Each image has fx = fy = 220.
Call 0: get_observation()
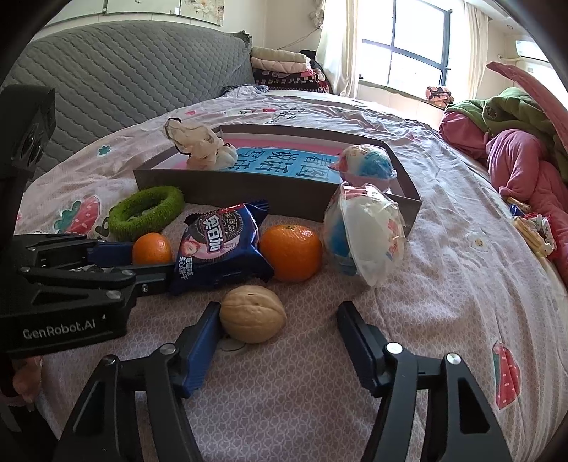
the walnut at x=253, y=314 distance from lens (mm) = 100
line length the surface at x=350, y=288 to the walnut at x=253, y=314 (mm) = 64
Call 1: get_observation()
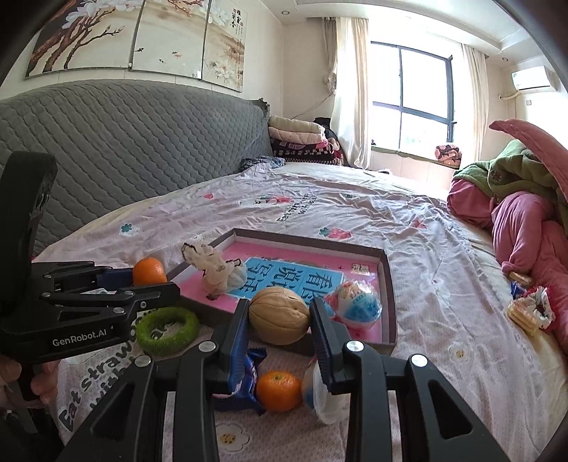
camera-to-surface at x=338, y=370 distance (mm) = 69
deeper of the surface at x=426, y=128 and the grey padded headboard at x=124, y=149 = surface at x=426, y=128
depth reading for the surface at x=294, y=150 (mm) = 1843
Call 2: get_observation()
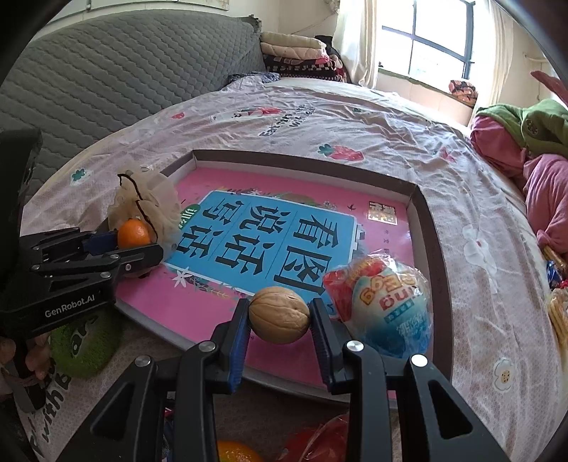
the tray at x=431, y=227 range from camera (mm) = 160
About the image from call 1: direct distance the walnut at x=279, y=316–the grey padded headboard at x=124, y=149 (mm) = 892
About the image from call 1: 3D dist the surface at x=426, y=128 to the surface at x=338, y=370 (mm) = 3791
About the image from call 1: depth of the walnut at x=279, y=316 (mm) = 101
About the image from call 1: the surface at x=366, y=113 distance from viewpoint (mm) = 2091
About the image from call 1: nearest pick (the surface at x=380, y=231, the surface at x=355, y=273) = surface at x=355, y=273
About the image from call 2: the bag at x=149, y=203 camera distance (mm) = 158
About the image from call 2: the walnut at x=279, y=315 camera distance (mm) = 102
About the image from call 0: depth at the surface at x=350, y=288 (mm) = 130
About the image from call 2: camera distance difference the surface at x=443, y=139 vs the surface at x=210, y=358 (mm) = 358
